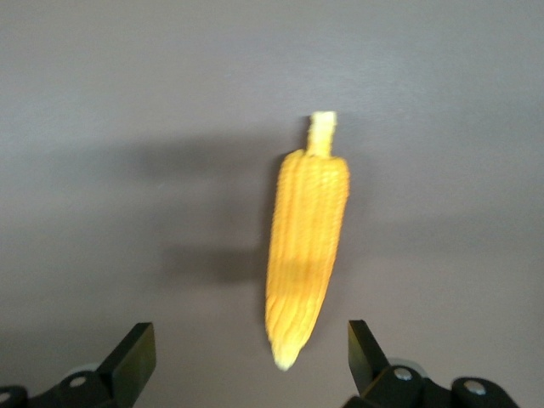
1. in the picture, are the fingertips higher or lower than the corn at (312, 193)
In the picture, the fingertips appear lower than the corn at (312, 193).
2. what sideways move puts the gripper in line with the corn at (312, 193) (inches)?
It comes to 1.5 inches to the right.
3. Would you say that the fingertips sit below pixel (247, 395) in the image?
No.
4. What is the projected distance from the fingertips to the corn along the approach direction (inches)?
2.7 inches more.
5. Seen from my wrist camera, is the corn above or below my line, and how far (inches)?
2.4 inches up.
